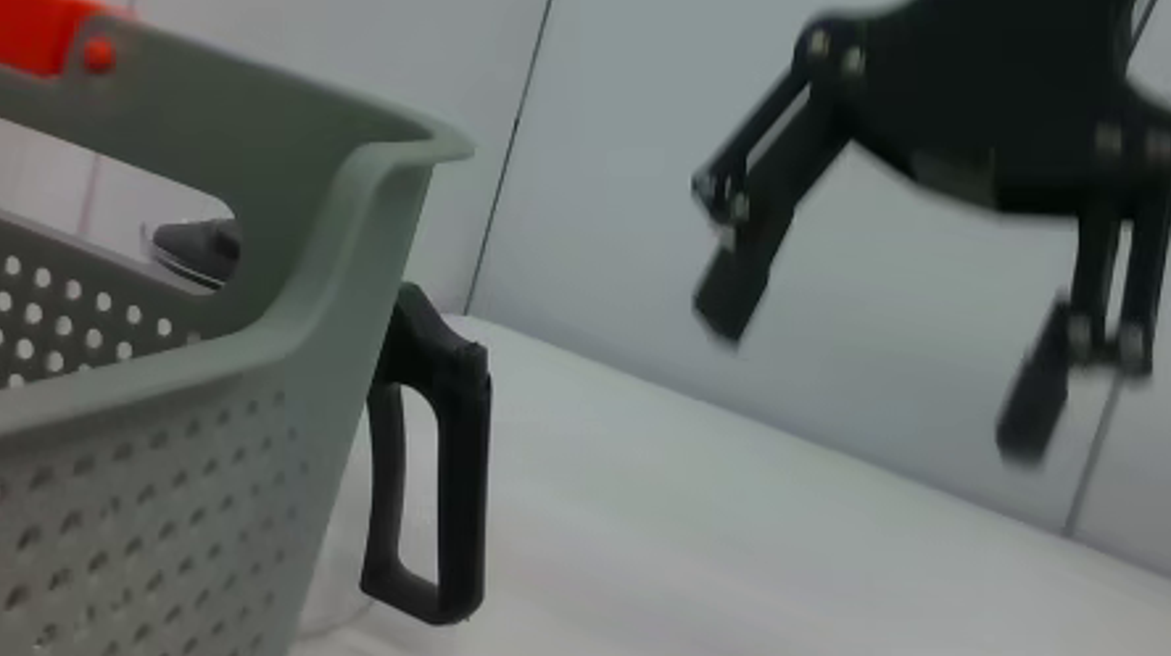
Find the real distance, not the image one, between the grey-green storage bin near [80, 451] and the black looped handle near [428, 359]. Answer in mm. 251 mm
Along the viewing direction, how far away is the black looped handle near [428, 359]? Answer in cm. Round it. 51 cm
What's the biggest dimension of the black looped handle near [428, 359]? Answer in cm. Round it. 10 cm
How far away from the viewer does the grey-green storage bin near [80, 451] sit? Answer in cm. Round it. 26 cm
